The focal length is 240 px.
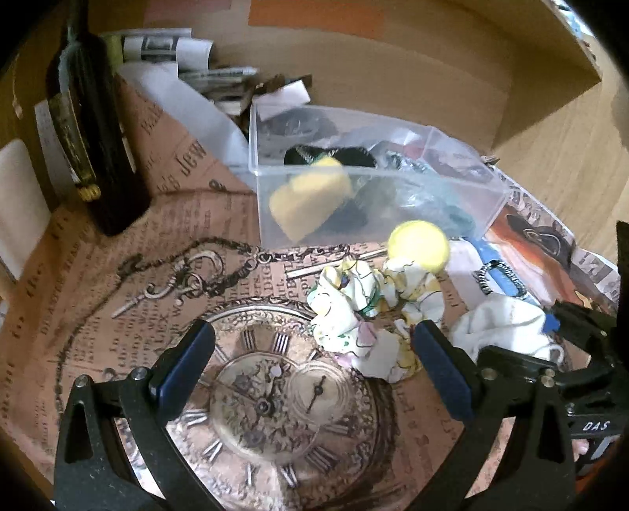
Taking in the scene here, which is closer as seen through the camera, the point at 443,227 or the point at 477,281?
the point at 477,281

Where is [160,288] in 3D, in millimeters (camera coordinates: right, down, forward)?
(-110, 25, 146)

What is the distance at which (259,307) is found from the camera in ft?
0.50

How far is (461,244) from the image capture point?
0.22 meters

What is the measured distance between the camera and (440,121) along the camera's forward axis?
1.213 ft

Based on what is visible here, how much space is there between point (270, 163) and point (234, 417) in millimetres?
262

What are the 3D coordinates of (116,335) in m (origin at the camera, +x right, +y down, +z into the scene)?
(-0.127, 0.053, 0.110)

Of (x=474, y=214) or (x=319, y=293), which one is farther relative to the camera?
(x=474, y=214)

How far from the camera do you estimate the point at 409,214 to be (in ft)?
0.62

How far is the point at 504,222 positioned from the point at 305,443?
38.3 centimetres

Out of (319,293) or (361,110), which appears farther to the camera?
(361,110)

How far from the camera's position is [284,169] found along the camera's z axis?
0.13m

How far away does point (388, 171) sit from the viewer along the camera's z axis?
0.15m

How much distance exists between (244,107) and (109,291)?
0.25 metres

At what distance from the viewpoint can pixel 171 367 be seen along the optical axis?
64mm

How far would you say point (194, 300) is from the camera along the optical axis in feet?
0.48

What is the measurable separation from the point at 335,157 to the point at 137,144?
210mm
